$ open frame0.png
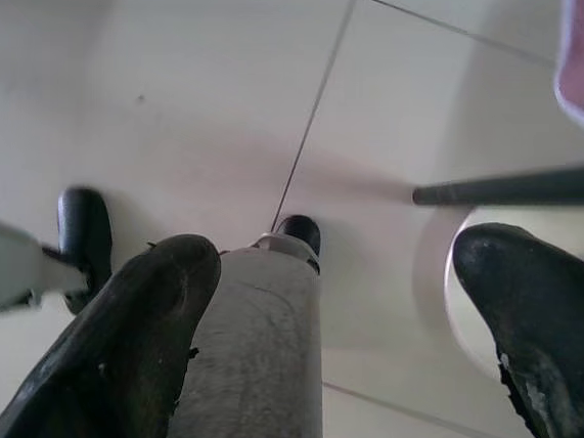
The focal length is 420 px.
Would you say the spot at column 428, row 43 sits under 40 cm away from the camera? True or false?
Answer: False
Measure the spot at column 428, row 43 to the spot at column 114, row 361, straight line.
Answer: 71 cm or so.
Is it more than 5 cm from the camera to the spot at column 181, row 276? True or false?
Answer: True
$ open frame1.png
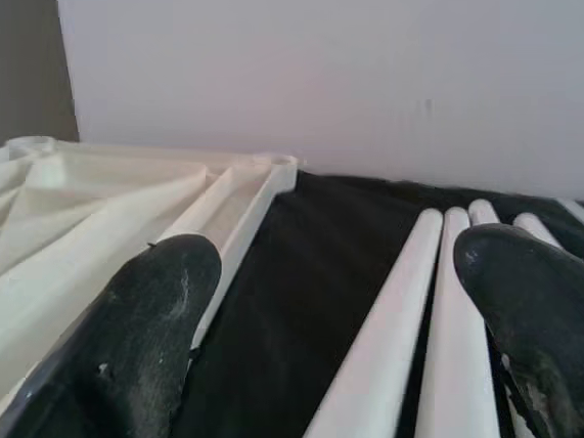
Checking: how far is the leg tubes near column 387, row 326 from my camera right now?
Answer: Around 23 cm.
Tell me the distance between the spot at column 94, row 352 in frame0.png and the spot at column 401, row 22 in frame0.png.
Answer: Around 72 cm.
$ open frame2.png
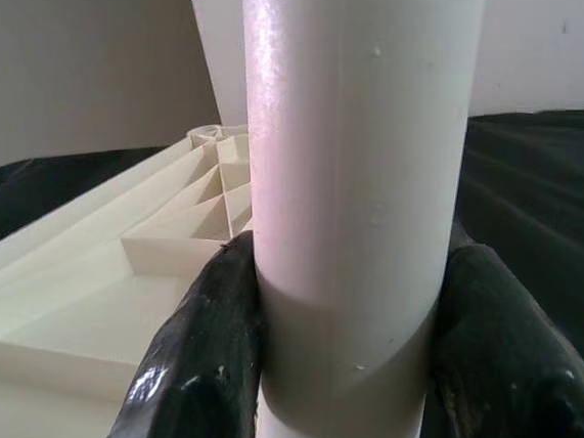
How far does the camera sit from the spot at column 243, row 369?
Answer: The spot at column 243, row 369 sits about 6 cm away.
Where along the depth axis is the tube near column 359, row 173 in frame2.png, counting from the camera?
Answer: 6 cm or so.
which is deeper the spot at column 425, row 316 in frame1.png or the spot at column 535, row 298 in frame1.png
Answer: The farther one is the spot at column 425, row 316 in frame1.png.
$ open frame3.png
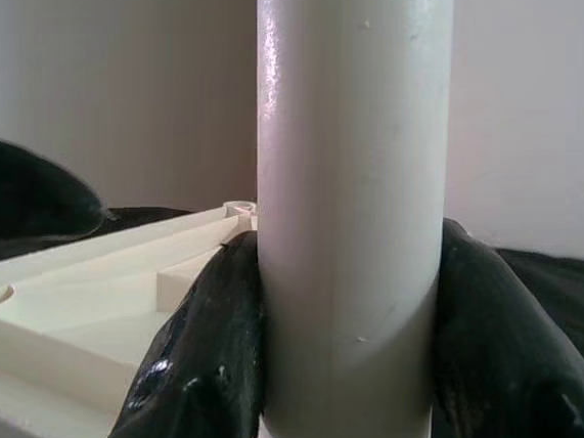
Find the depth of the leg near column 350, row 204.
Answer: 6 cm.
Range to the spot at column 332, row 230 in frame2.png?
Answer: About 6 cm.
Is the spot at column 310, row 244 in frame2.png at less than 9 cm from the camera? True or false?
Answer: True
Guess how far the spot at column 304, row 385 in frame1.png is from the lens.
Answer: Estimated at 21 cm.
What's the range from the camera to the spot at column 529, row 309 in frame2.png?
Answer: Roughly 6 cm from the viewpoint.
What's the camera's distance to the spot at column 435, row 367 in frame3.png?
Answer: Close to 7 cm.
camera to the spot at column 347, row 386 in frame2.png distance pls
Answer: 7 cm or so.
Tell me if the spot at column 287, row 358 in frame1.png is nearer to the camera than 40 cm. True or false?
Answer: True
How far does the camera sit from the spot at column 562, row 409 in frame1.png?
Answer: Depth: 7 cm.
